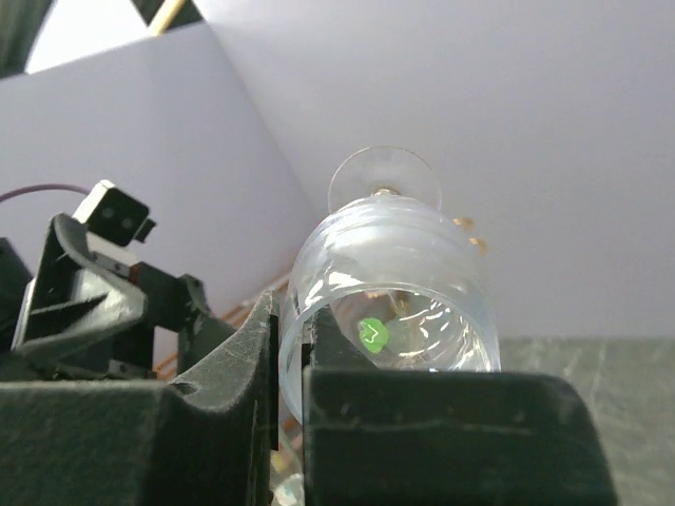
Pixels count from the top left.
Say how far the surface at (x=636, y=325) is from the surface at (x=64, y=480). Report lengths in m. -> about 0.859 m
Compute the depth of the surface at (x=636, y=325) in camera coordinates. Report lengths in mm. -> about 732 mm
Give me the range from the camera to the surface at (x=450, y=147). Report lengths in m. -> about 0.791 m
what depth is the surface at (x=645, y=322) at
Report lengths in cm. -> about 71.9 cm
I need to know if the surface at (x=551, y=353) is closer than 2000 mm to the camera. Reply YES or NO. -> YES
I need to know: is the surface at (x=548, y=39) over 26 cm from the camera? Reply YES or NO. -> YES
